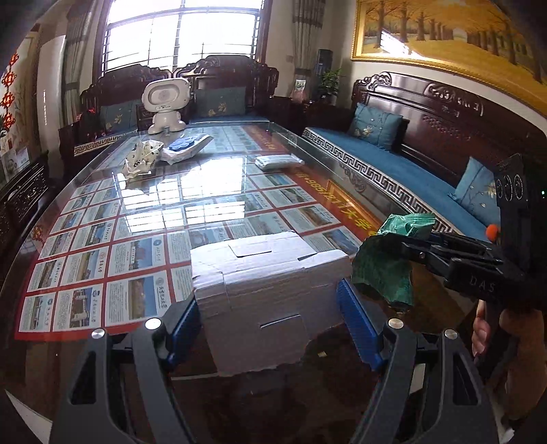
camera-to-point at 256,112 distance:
198.1 cm.
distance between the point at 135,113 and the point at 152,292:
207.3 cm.
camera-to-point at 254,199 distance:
42.7 cm.
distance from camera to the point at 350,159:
113.3 cm.
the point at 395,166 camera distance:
105.8 cm.
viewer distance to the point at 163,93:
78.3 cm.
